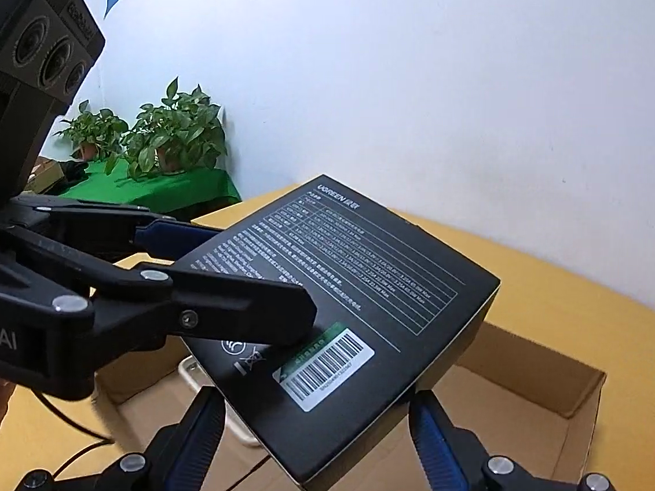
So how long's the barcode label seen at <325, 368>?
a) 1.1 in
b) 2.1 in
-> a
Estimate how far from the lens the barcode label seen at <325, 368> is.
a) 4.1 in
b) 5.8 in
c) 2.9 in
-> a
